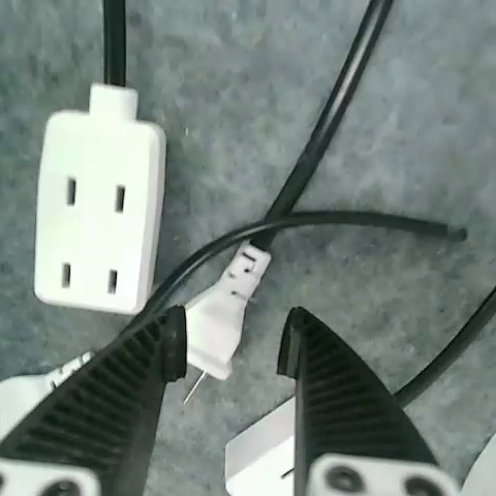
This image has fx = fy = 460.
**Not the length, the width: how wide is the white outlet socket at (98, 228)? Use a full sentence.**
The breadth of the white outlet socket at (98, 228) is about 3.1 centimetres.

**the depth at the small white two-prong plug at (222, 315)? Use a full sentence.**
The small white two-prong plug at (222, 315) has a depth from the camera of 13.6 centimetres.

**What's the biggest dimension of the white outlet socket at (98, 228)? Use a full sentence.**
Tip to tip, the white outlet socket at (98, 228) measures about 5.7 centimetres.

**The white outlet socket at (98, 228) is how far from the small white two-prong plug at (222, 315)? Use a full sentence.**
A straight line from the small white two-prong plug at (222, 315) to the white outlet socket at (98, 228) would be 4.3 centimetres long.

**If I'm looking through this camera, how far away is the white outlet socket at (98, 228)? Use a full sentence.**
The distance from the camera to the white outlet socket at (98, 228) is 12.0 centimetres.

